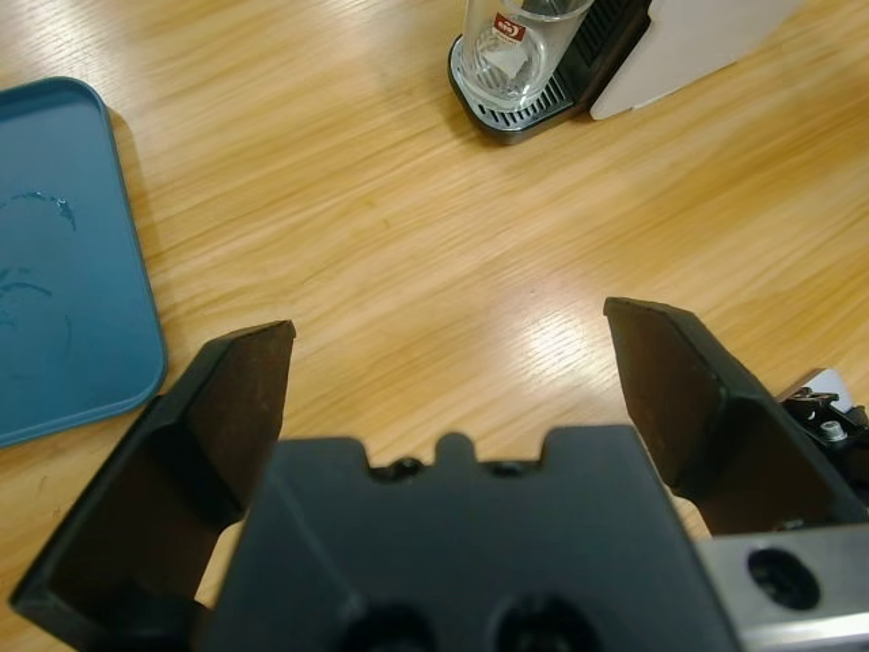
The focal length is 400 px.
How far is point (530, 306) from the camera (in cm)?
31.1
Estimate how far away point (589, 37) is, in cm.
26.0
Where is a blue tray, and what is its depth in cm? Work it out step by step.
Pixel: (83, 353)
Edges: (82, 83), (82, 423)
Size in pixels = 423 - 83 = 340 px
Actual size ≈ 23.1 cm
Depth = focal length · actual size / size in pixels = 400 · 23.1 / 340 = 27.2 cm
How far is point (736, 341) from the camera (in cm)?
33.3
